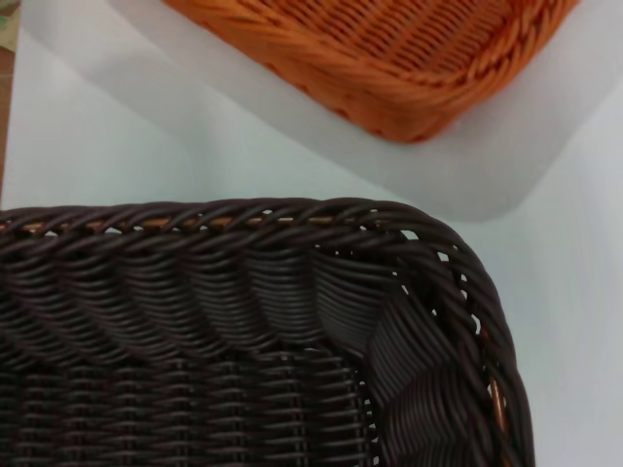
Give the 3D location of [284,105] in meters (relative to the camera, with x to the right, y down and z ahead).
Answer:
(-0.019, -0.072, 0.329)

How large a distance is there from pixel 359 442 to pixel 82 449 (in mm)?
117

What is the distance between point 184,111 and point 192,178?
0.042 meters

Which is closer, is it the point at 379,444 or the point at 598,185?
the point at 379,444

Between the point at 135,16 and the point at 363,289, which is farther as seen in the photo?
the point at 135,16

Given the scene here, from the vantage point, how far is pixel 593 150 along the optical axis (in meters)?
0.323

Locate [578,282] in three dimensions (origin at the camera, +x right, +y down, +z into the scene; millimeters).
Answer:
(128, 23, 291)

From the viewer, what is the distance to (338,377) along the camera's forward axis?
0.259m

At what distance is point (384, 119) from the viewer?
284 mm

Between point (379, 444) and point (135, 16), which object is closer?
point (379, 444)

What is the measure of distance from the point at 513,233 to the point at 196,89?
7.42 inches

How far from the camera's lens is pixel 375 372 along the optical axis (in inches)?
9.51

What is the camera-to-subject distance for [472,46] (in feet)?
1.101

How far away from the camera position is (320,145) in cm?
31.9

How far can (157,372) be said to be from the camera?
0.860 ft

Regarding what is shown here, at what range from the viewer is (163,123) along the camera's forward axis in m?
0.322

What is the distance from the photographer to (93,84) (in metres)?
0.331

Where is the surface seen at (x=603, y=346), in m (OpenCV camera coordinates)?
(0.133, 0.052, 0.278)

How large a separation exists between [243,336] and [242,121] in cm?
12.8

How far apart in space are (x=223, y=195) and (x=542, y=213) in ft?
0.542

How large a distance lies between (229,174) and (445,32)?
5.82 inches
